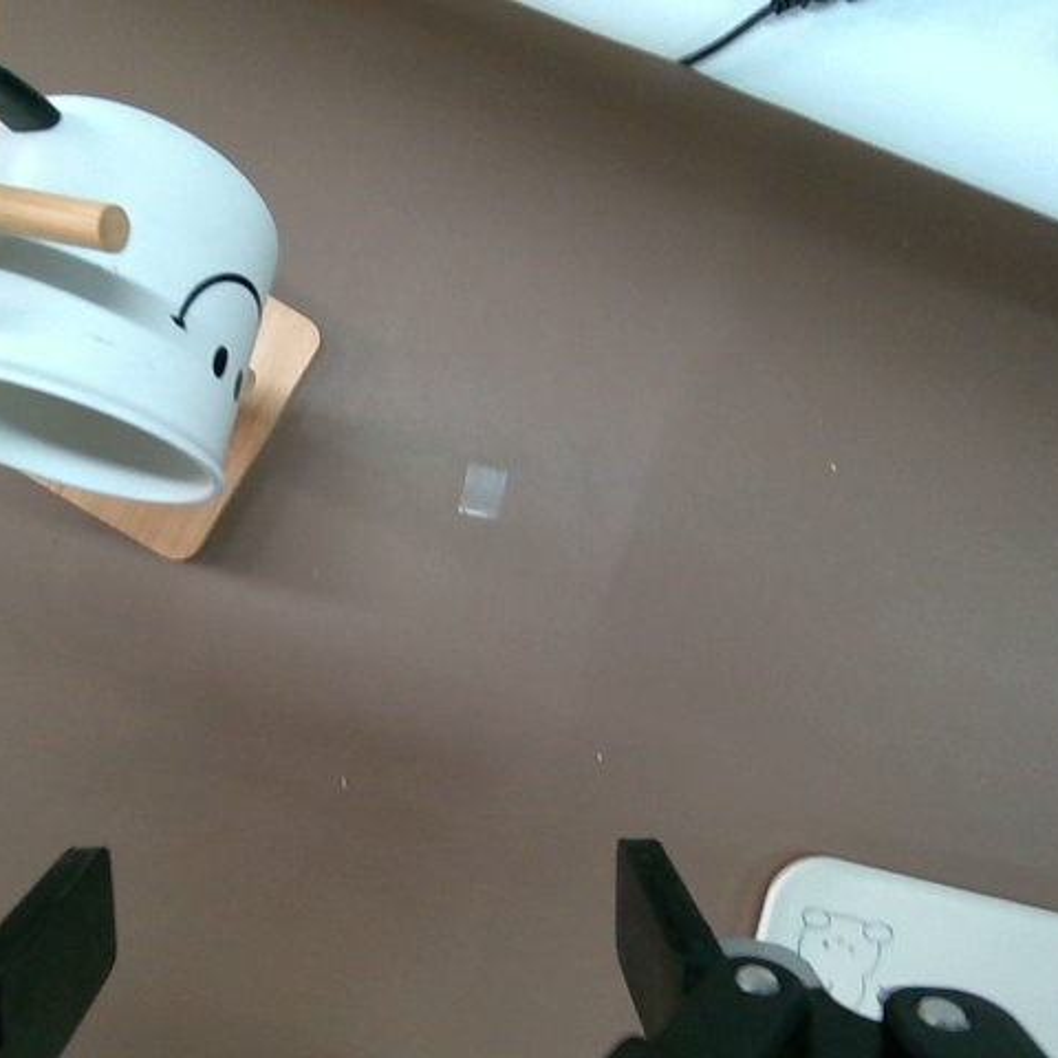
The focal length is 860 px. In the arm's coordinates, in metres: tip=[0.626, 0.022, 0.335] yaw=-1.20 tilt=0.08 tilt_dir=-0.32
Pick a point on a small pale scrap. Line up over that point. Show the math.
Small pale scrap: pixel (483, 497)
Going straight down, the gripper lands at: (379, 628)
Error right in the picture ≈ 0.064 m
Error up in the picture ≈ 0.075 m
Picture right, in the arm's axes = (cos(yaw), sin(yaw)) = (cos(-1.20), sin(-1.20)) = (0.362, -0.932)
Picture up, in the arm's axes = (-sin(yaw), cos(yaw)) = (0.932, 0.362)
Move = error right * picture right + error up * picture up = 0.064 * (0.362, -0.932) + 0.075 * (0.932, 0.362) = (0.093, -0.032) m
Goal = tip + move = (0.626, 0.022) + (0.093, -0.032) = (0.719, -0.010) m
Length of the move = sqrt(0.093^2 + (-0.032)^2) = 0.098 m
Lined up to begin with (within 0.02 m)? 0.098 >= 0.02, so no
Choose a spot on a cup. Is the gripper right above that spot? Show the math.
Cup: pixel (87, 369)
Going straight down, the gripper lands at: (379, 628)
Error right in the picture ≈ -0.066 m
Error up in the picture ≈ 0.103 m
Picture right, in the arm's axes = (cos(yaw), sin(yaw)) = (cos(-1.20), sin(-1.20)) = (0.362, -0.932)
Picture up, in the arm's axes = (-sin(yaw), cos(yaw)) = (0.932, 0.362)
Move = error right * picture right + error up * picture up = -0.066 * (0.362, -0.932) + 0.103 * (0.932, 0.362) = (0.072, 0.099) m
Goal = tip + move = (0.626, 0.022) + (0.072, 0.099) = (0.698, 0.121) m
Length of the move = sqrt(0.072^2 + 0.099^2) = 0.122 m
Lined up (within 0.02 m)? 0.122 >= 0.02, so no
